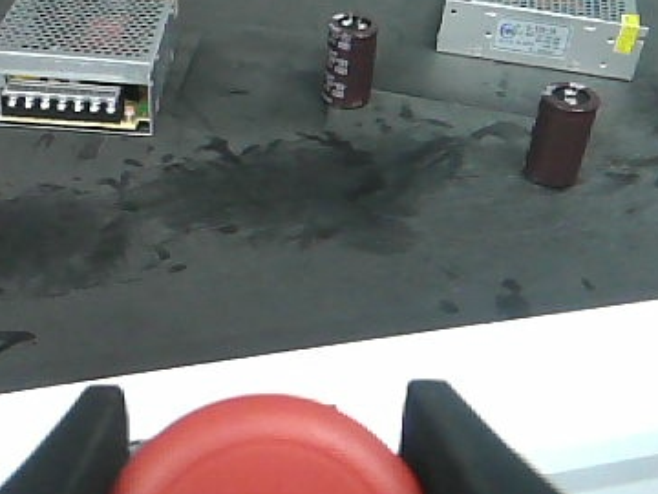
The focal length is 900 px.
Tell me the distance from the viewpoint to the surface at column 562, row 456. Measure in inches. 13.7in
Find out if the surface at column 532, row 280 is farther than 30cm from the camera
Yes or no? yes
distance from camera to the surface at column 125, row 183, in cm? 47.8cm
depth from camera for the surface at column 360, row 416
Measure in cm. 34.3cm
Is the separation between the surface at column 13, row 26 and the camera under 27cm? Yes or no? no
